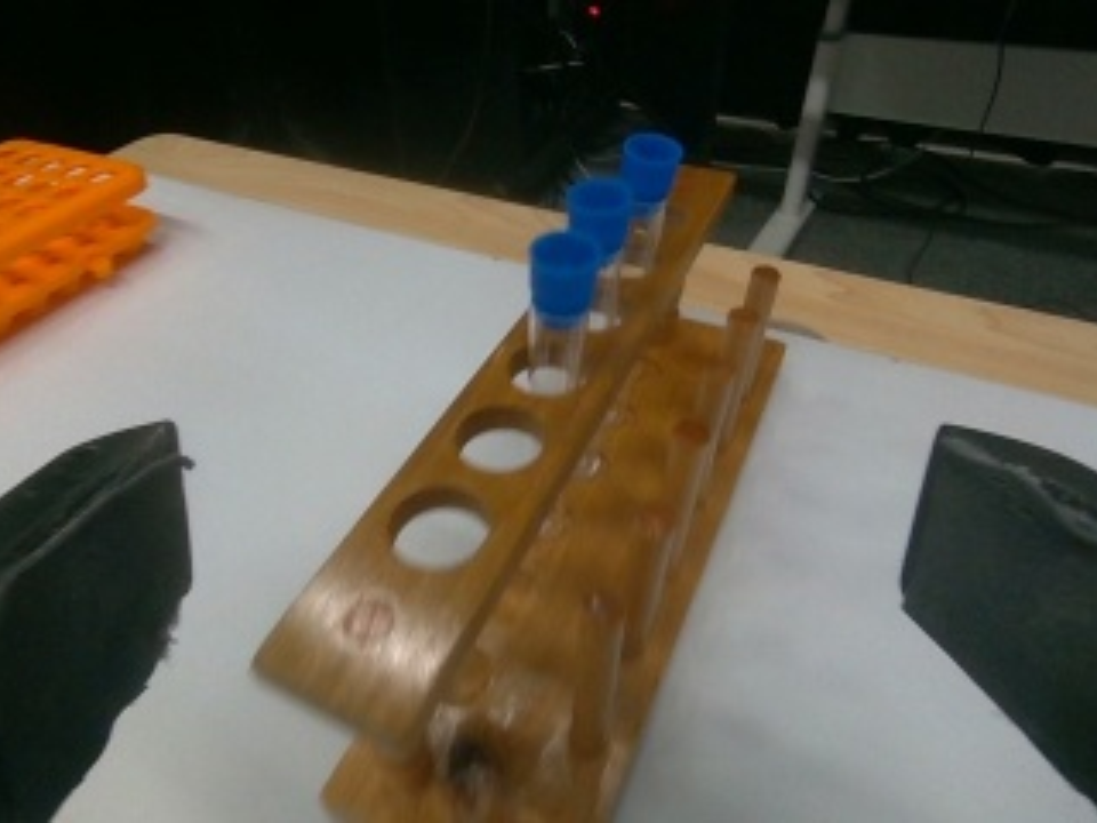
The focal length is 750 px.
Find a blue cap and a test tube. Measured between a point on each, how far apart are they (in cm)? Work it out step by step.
Blue cap: at (598, 197), depth ≈ 19.3 cm
Test tube: at (563, 248), depth ≈ 17.3 cm
Offset across the image ≈ 2.1 cm
Depth offset = 19.3 - 17.3 = 2.0 cm
Distance = √(offset across the image² + depth offset²) = √(2.1² + 2.0²) = 2.9 cm
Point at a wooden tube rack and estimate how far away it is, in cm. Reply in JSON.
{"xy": [478, 694], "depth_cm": 20.7}
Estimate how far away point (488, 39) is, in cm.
142.2
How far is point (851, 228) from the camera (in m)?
1.625
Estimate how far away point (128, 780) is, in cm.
21.0
